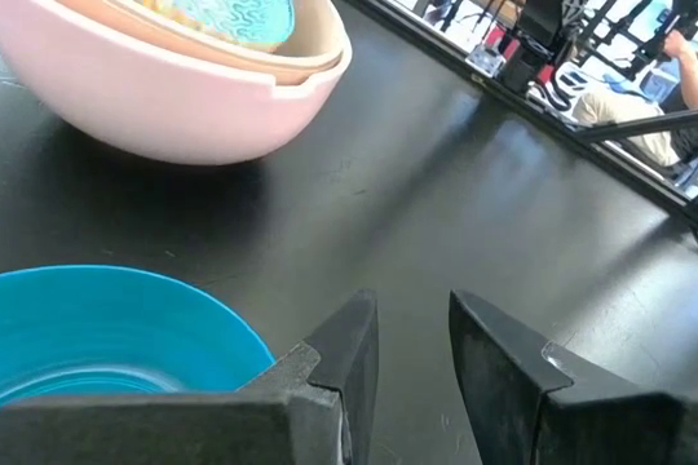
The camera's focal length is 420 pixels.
Question: Toward the pale pink bowl @ [185, 110], does the small teal bowl @ [74, 330] need to move up or down in the image?
Answer: up

Question: Keeping the small teal bowl @ [74, 330] where it is, which way must the pale pink bowl @ [185, 110] be moved to reach it, right or left?
Answer: left

Question: Quick check: if the gripper pushes 20 cm straight ahead, do the fingertips go beyond the pale pink bowl @ [185, 110]?
Answer: yes

